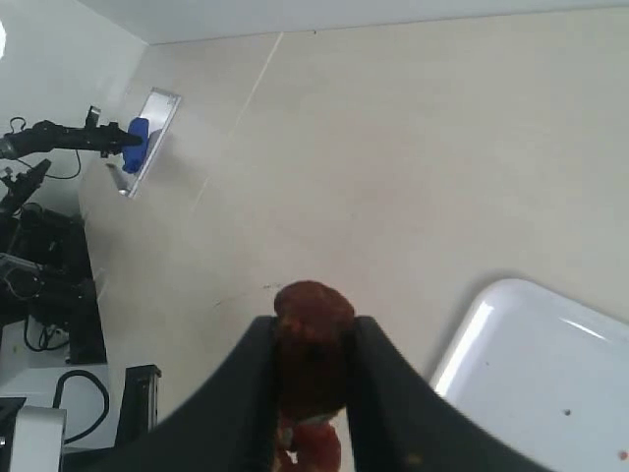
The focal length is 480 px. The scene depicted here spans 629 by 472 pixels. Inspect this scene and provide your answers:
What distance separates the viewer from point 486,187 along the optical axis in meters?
0.39

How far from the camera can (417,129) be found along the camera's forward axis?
0.49 m

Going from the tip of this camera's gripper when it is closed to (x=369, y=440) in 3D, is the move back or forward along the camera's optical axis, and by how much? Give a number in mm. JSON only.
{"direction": "back", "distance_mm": 32}

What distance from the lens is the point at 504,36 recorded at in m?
0.44

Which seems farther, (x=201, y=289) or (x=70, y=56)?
(x=70, y=56)

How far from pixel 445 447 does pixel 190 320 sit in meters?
0.71

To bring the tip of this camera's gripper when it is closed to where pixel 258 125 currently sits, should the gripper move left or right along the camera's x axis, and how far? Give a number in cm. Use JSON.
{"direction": "left", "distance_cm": 9.1}

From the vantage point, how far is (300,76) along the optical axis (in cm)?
76.6

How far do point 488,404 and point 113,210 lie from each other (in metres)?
1.35

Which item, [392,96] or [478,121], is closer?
[478,121]

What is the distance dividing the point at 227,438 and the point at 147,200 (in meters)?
1.20

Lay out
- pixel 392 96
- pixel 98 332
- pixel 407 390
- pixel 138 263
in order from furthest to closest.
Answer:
pixel 98 332, pixel 138 263, pixel 392 96, pixel 407 390

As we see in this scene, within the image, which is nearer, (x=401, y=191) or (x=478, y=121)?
(x=478, y=121)

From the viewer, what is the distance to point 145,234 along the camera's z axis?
1096 mm

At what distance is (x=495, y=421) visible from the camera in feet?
1.01

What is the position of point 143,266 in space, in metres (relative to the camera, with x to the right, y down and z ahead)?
(-0.353, 0.103, 1.016)

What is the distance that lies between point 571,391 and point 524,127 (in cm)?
20.2

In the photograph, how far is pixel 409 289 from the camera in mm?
412

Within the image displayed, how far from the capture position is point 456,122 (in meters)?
0.45

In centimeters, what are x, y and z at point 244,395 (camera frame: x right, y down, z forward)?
(-1.1, 2.9, 8.0)

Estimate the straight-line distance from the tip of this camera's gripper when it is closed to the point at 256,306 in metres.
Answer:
0.49

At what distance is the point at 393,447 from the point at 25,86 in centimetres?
227.1

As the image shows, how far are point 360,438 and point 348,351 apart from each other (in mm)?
18

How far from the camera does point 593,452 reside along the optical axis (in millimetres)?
260

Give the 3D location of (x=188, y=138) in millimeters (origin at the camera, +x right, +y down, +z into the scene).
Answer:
(-288, -183, 1121)

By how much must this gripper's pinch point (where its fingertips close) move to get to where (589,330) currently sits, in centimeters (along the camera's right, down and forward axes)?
(16.1, 3.4, 16.5)

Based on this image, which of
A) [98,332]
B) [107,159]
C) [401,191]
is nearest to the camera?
[401,191]
